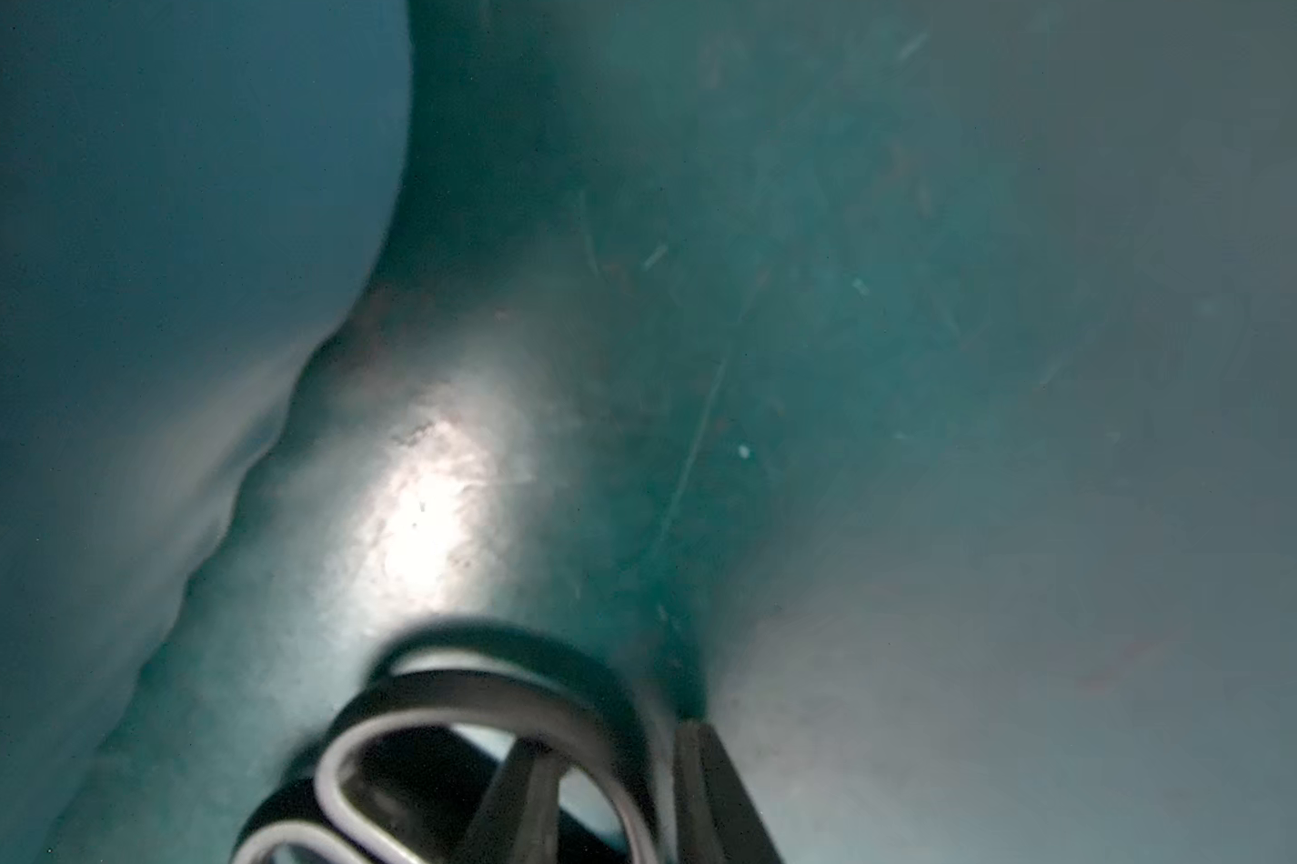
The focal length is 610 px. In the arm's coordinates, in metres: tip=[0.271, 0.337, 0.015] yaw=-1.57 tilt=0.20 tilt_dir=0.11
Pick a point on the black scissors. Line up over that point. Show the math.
Black scissors: at (465, 697)
Spot straight below the gripper: (587, 774)
Error right in the picture ≈ -0.018 m
Error up in the picture ≈ 0.015 m
Picture right, in the arm's axes = (cos(yaw), sin(yaw)) = (cos(-1.57), sin(-1.57)) = (0.001, -1.000)
Picture up, in the arm's axes = (-sin(yaw), cos(yaw)) = (1.000, 0.001)
Move = error right × picture right + error up × picture up = -0.018 × (0.001, -1.000) + 0.015 × (1.000, 0.001) = (0.015, 0.018) m
New position = tip + move = (0.271, 0.337) + (0.015, 0.018) = (0.286, 0.355) m
Length of the move = √(0.015² + 0.018²) = 0.023 m
Lined up before moving (within 0.02 m)? 0.023 ≥ 0.02, so no
